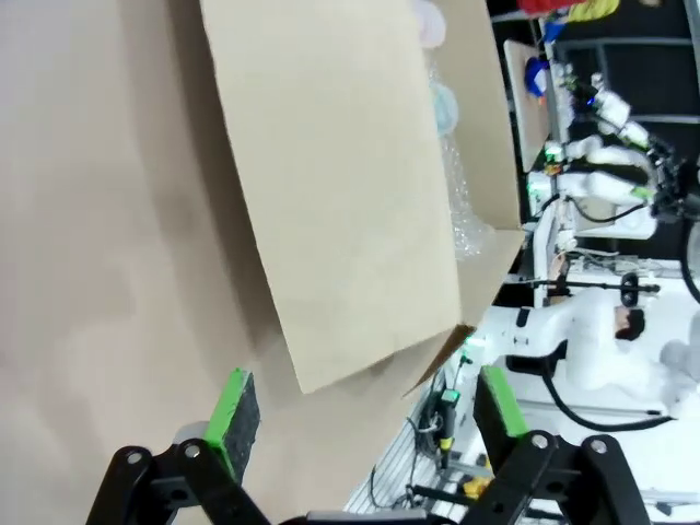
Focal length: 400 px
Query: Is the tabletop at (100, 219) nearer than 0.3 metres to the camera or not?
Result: Yes.
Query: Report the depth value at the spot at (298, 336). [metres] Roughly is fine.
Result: The camera is separated from the spot at (298, 336) by 0.23 metres.
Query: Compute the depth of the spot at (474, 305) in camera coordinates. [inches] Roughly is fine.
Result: In camera coordinates, the spot at (474, 305) has a depth of 12 inches.
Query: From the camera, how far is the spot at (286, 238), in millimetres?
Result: The depth of the spot at (286, 238) is 213 millimetres.
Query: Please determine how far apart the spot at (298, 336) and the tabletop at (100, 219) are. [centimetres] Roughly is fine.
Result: The distance of the spot at (298, 336) from the tabletop at (100, 219) is about 13 centimetres.
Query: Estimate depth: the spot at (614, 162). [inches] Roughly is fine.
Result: Looking through the camera, the spot at (614, 162) is about 83 inches away.
